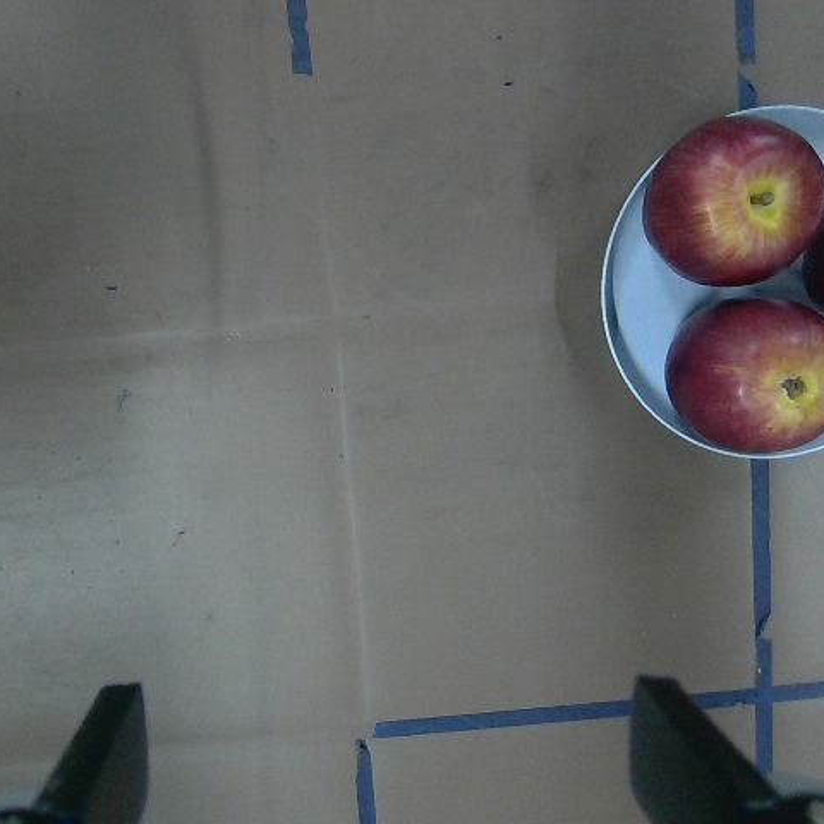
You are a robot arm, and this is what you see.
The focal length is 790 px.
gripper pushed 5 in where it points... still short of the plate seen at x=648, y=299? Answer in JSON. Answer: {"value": true}
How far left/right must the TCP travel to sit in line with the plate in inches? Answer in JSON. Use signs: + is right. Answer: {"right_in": 6.4}
